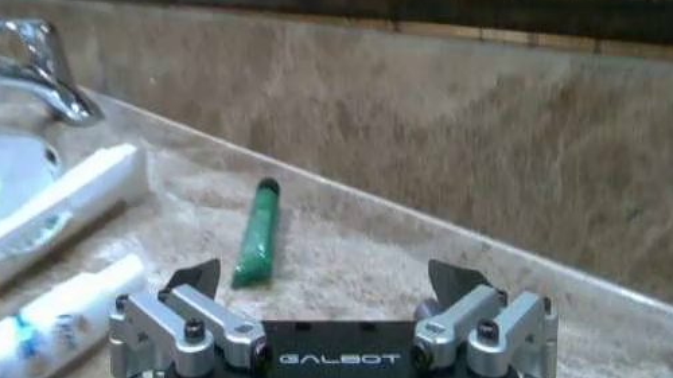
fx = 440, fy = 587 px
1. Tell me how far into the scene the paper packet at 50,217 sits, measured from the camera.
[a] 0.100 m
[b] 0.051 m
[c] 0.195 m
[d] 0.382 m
d
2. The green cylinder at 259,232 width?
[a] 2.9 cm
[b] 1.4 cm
a
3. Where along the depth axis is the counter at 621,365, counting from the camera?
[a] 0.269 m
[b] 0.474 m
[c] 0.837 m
a
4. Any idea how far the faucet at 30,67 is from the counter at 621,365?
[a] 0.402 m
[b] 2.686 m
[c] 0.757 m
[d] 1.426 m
c
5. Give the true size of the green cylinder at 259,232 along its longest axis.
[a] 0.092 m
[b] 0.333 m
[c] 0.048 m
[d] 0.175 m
a
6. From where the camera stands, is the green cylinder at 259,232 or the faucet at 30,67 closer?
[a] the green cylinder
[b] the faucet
a
